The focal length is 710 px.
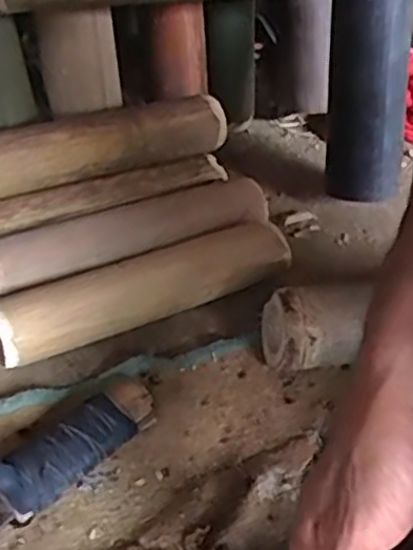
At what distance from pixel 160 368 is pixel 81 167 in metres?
0.210

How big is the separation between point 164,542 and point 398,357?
215 mm

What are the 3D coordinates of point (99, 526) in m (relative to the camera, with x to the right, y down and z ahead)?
(-0.072, 0.168, 0.464)

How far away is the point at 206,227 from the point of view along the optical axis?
639mm

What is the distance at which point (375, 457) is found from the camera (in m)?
0.307

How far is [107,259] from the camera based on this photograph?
1.974 ft

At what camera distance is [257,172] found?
808mm

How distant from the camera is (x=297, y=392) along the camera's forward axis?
560 millimetres

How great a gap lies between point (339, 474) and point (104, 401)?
233 mm

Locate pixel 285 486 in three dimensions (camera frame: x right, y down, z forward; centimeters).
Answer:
(5.5, 14.9, 49.2)

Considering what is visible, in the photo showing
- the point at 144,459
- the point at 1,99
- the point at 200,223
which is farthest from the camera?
the point at 1,99

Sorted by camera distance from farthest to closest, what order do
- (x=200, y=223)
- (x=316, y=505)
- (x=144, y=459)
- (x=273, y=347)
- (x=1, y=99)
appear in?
(x=1, y=99) → (x=200, y=223) → (x=273, y=347) → (x=144, y=459) → (x=316, y=505)

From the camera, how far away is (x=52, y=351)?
553mm

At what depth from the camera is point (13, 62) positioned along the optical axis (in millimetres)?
685

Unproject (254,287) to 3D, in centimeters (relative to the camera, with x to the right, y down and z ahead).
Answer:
(4.3, 1.2, 63.8)

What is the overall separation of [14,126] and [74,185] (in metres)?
0.074

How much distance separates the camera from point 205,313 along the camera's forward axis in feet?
2.021

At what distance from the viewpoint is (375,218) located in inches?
29.28

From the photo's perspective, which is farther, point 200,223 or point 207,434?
point 200,223

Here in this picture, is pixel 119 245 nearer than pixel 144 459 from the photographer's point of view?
No

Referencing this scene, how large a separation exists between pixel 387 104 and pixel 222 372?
322mm

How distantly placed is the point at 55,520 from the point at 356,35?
515 millimetres
